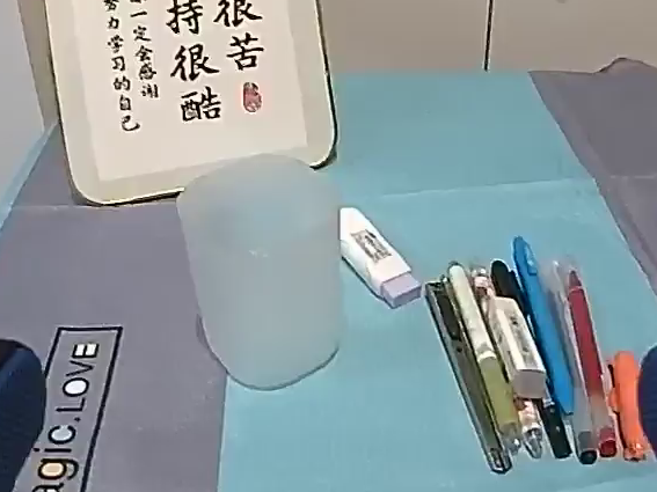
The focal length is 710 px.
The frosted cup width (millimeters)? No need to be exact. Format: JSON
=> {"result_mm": 69}
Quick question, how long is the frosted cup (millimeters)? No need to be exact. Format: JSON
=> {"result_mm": 113}
